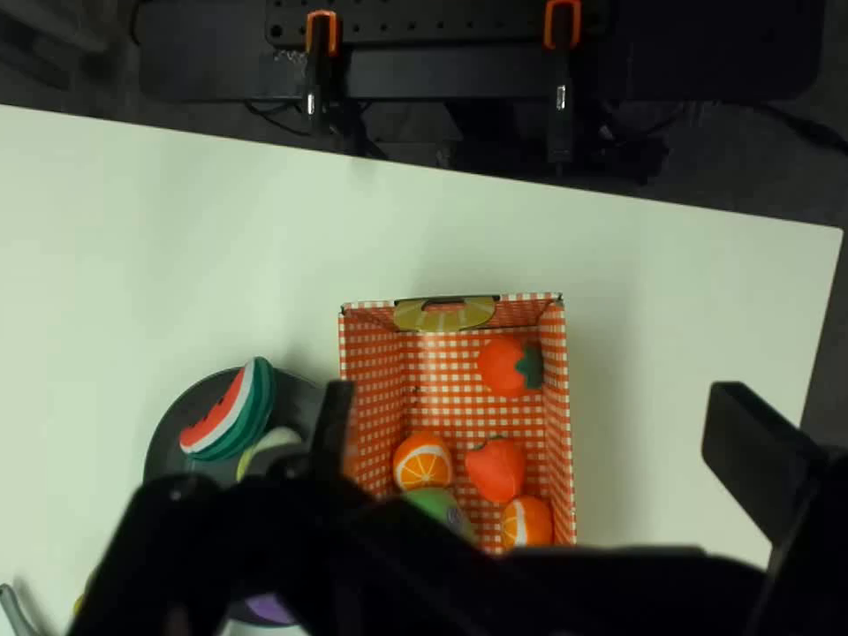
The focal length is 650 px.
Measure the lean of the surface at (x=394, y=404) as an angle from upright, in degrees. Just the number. 17
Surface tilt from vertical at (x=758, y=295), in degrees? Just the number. 90
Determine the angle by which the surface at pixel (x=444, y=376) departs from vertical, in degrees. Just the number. 88
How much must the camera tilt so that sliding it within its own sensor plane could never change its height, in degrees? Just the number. 12
